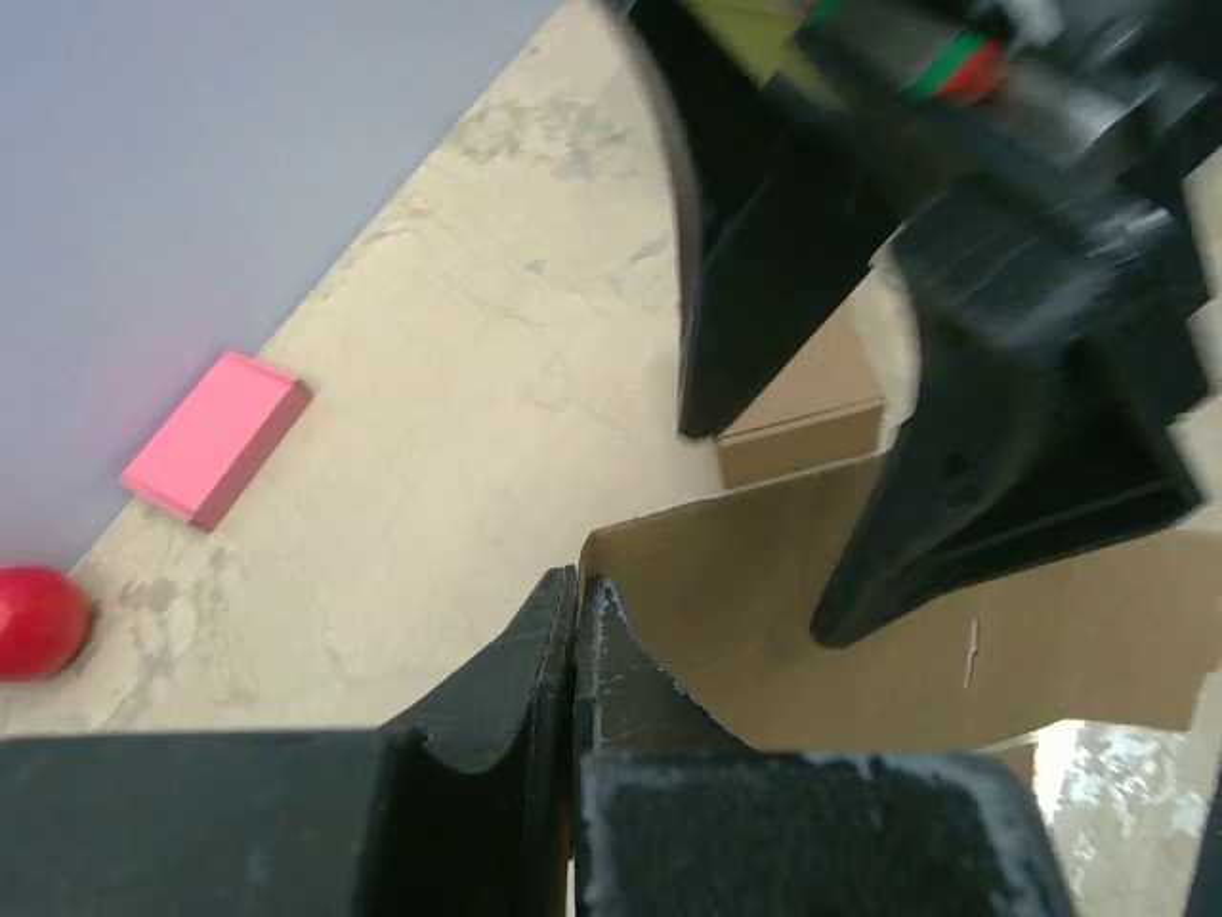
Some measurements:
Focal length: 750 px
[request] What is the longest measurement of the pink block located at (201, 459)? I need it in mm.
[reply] 128 mm
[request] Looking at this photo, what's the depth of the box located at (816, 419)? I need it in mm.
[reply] 433 mm
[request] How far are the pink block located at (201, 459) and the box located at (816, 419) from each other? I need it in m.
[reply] 0.438 m
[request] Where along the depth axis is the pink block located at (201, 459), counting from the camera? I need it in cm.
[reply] 54.5 cm
